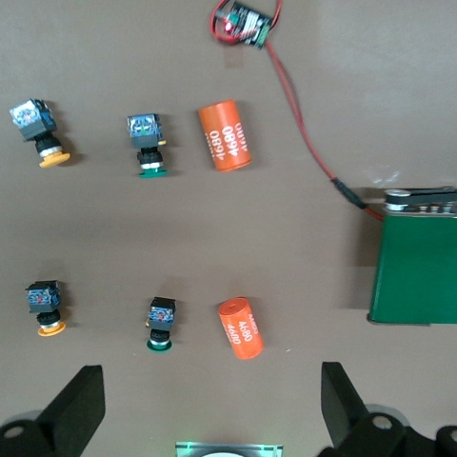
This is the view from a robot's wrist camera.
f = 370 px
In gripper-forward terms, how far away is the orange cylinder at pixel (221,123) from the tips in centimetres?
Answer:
28.6 cm
